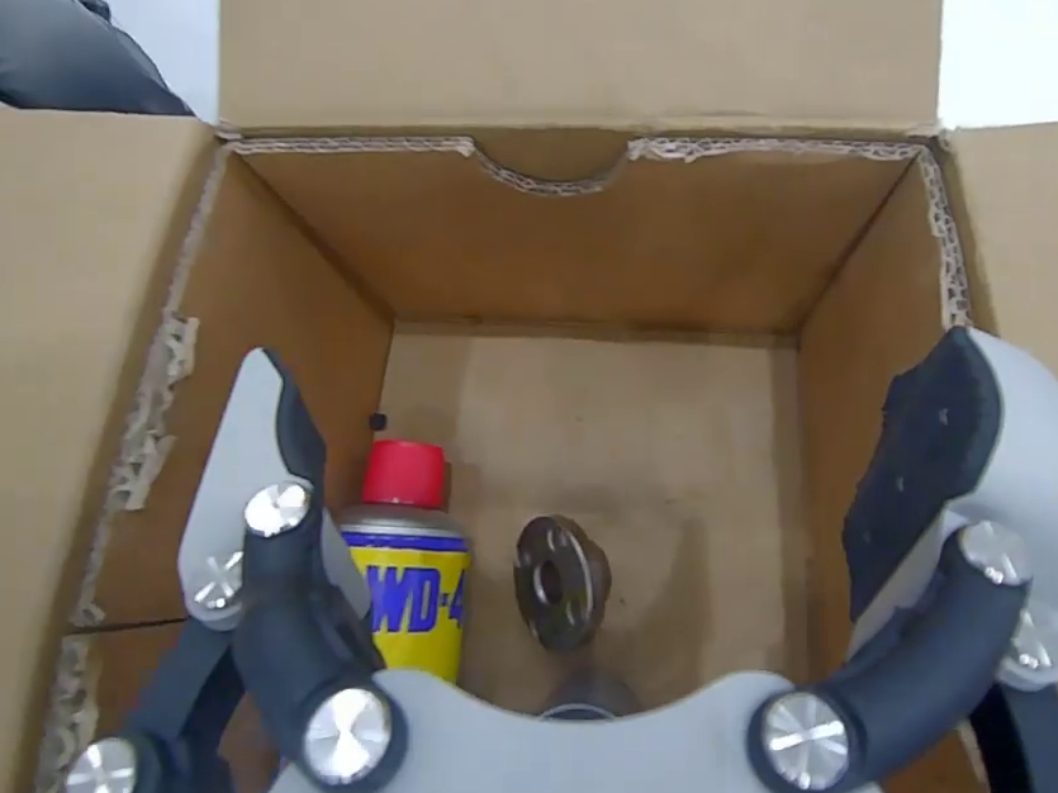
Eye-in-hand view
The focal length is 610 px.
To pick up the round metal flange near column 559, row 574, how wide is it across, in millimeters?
41
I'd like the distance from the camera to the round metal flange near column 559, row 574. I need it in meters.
0.251
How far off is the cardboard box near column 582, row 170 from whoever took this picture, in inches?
8.0
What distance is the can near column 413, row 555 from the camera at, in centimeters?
23.3
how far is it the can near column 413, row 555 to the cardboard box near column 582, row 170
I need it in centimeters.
15.8
